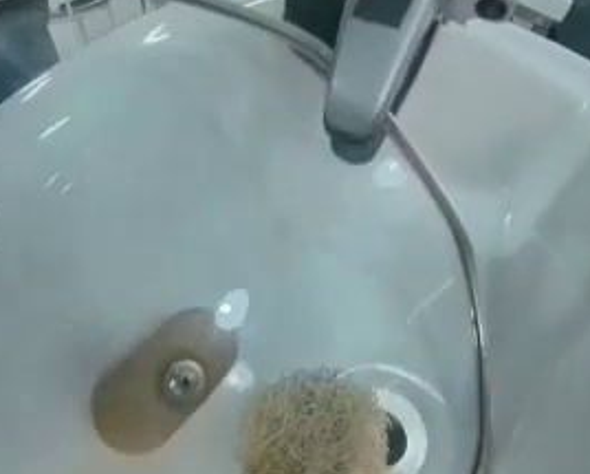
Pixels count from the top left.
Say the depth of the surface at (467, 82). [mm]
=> about 227 mm
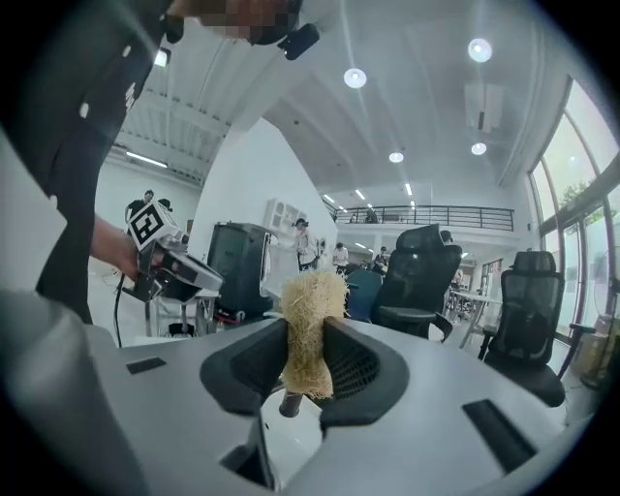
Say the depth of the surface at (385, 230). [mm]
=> about 5491 mm
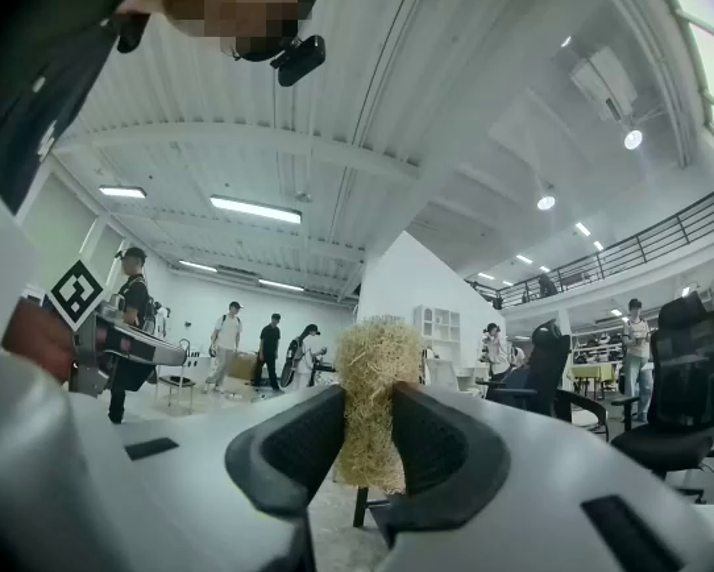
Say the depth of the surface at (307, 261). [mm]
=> about 4265 mm
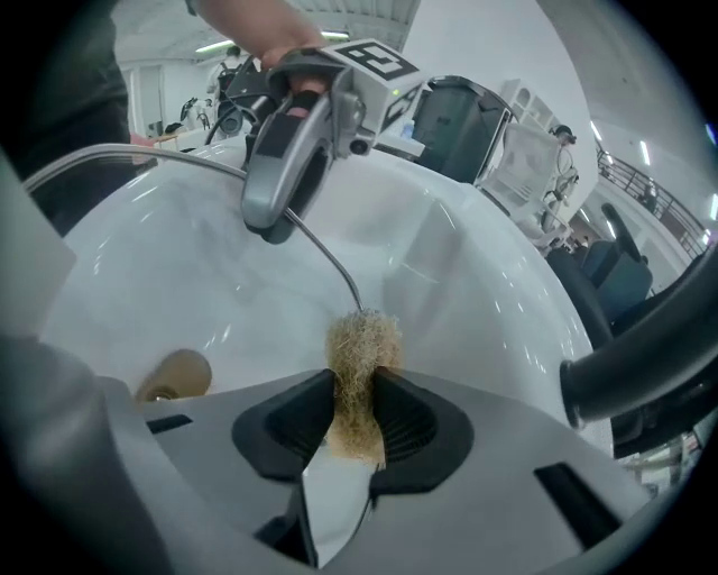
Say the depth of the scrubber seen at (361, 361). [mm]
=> about 87 mm
